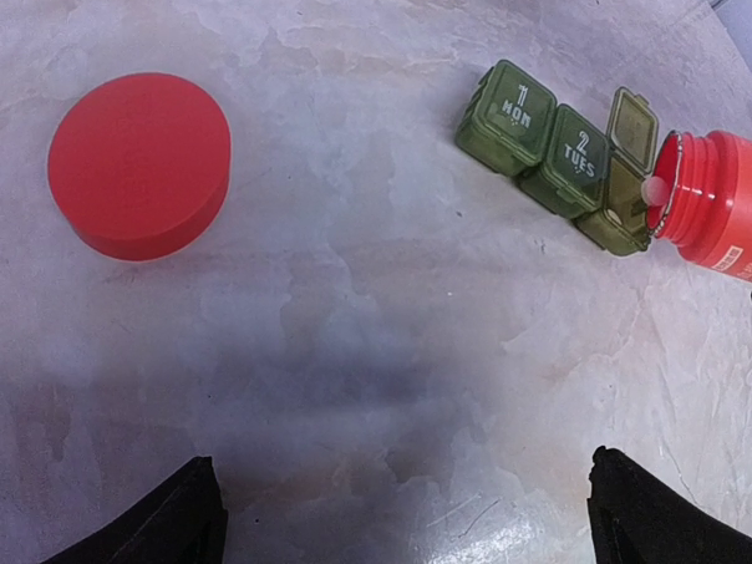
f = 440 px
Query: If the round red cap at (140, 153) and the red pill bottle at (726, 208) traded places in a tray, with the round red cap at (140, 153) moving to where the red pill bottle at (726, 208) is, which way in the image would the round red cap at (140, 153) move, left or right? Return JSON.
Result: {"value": "right"}
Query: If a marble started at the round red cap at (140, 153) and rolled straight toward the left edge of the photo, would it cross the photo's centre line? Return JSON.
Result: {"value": "no"}
